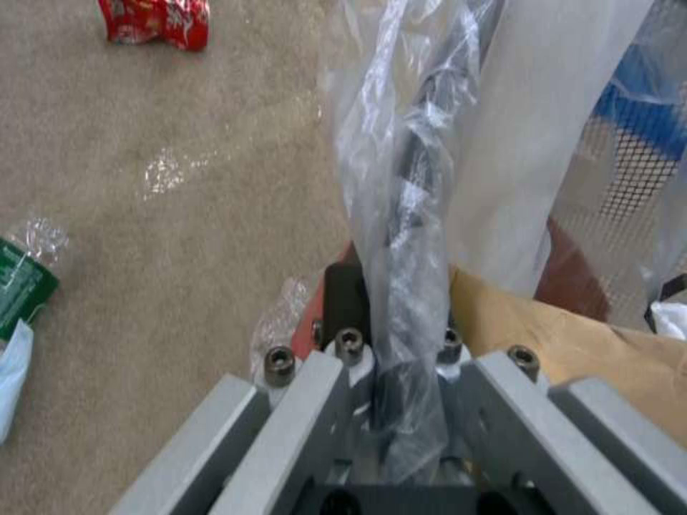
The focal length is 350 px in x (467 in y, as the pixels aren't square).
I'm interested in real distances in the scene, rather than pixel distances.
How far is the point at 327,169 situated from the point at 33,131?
1.153 feet

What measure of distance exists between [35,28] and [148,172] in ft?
0.70

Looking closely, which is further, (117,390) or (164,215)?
(164,215)

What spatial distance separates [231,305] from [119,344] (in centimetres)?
11.5

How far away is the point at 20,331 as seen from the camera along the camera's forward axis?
1.007ft

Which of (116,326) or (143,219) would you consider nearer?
(116,326)

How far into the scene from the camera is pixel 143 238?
402 mm

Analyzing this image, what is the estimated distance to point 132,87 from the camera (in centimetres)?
45.7

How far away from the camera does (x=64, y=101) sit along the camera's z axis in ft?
1.40

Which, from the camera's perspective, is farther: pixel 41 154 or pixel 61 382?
pixel 41 154

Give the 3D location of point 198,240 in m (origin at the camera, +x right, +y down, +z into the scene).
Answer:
(-0.172, -0.015, 0.419)

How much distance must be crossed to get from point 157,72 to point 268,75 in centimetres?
15.0

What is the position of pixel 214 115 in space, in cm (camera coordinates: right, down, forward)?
(-17.5, -14.5, 47.9)

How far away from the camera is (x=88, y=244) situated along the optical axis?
383 millimetres

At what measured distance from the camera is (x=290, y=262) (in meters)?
0.44

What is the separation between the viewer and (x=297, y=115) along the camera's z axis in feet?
1.70

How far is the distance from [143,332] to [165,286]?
0.04 metres

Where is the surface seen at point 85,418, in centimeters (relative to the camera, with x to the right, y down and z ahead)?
(-24.7, 11.7, 33.5)

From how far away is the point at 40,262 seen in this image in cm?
32.0

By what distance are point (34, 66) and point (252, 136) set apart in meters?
0.27

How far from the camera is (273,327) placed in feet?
1.26
